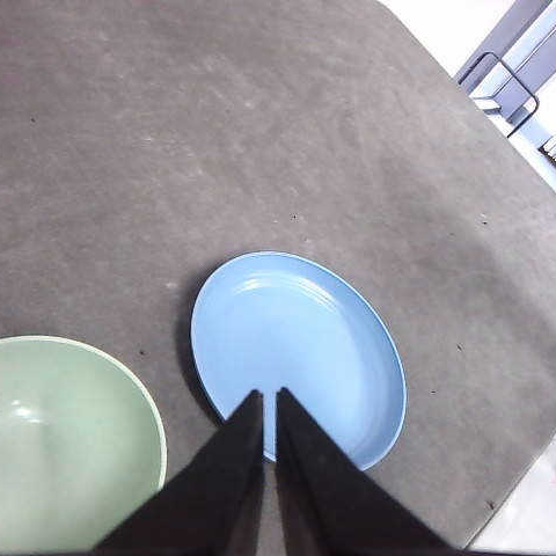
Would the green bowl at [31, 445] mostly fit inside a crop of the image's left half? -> Yes.
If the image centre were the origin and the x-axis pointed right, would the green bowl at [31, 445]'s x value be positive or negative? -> Negative.
